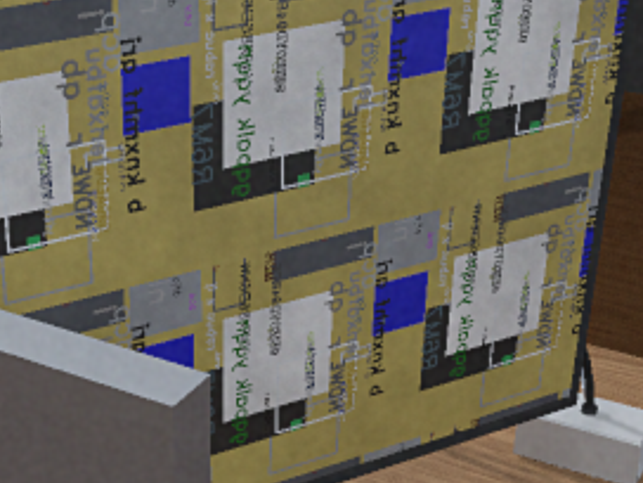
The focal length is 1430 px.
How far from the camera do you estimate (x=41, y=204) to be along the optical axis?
76.8 cm

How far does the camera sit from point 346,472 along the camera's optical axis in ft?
3.211

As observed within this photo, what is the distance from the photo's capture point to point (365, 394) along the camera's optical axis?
37.72 inches

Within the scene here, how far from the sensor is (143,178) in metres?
0.798

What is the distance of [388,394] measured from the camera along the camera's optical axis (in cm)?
97.0

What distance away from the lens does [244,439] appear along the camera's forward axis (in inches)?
36.04

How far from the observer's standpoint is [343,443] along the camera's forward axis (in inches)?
38.03

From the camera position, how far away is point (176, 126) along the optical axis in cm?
79.6

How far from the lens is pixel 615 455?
44.59 inches

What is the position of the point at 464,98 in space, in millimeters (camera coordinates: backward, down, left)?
(-903, -87, -87)

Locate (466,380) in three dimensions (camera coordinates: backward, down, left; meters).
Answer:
(-1.006, 0.096, -0.101)
